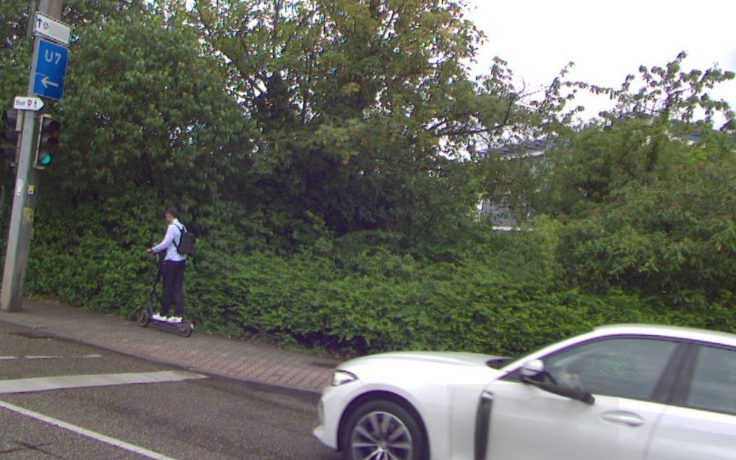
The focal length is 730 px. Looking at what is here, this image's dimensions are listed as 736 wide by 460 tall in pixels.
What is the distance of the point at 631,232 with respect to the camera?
1211cm

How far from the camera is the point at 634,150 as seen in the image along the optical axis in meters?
14.9

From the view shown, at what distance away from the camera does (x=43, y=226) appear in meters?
13.8

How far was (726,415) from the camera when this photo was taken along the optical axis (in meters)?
4.47

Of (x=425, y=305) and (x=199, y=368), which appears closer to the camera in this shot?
(x=199, y=368)

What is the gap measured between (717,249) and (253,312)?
758cm

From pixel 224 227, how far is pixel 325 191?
7.10 feet

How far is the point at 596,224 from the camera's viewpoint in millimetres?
12545

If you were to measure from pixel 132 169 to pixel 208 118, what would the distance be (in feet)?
5.56

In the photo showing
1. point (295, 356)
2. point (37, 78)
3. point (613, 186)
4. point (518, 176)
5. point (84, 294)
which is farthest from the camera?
point (518, 176)

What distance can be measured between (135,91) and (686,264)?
30.1ft

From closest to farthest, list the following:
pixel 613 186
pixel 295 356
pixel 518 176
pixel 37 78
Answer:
1. pixel 295 356
2. pixel 37 78
3. pixel 613 186
4. pixel 518 176

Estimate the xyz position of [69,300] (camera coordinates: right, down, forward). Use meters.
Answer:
(-5.66, 1.27, 13.45)

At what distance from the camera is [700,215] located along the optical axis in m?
12.8

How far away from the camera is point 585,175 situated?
15.9 metres

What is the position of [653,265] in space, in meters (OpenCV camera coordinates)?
(4.43, 0.54, 11.56)

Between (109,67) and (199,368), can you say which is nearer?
(199,368)

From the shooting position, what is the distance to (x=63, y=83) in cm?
1261

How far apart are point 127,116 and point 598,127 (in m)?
10.1

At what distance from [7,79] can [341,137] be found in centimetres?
654

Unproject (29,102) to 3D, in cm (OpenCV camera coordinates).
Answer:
(-574, -208, 1217)

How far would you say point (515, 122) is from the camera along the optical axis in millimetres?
17346

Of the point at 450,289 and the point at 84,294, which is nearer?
the point at 450,289
